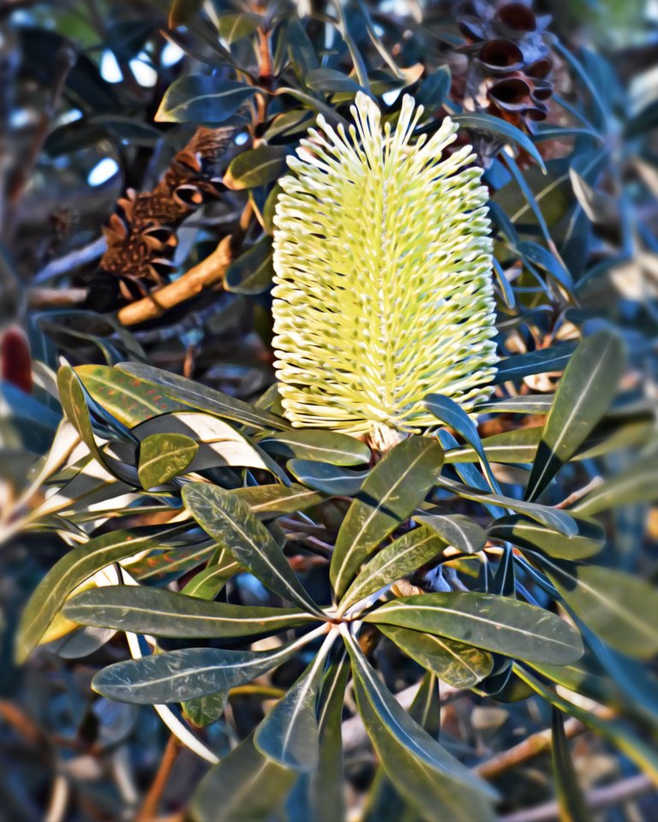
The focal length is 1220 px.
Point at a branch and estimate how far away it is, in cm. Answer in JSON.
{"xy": [180, 288], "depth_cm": 55.1}
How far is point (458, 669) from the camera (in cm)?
36.5
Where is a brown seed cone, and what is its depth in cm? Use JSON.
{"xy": [163, 215], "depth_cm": 53.0}
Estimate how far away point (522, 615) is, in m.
0.348
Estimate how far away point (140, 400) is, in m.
0.393
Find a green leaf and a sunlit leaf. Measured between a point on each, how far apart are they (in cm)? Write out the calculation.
Green leaf: at (176, 614), depth ~ 37.1 cm
Sunlit leaf: at (485, 624), depth ~ 35.1 cm
Difference in the image plane ~ 9.2 cm
Depth difference = 37.1 - 35.1 = 2.0 cm
Straight-line distance = sqrt(difference in the image plane**2 + depth difference**2) = sqrt(9.2**2 + 2.0**2) = 9.4 cm
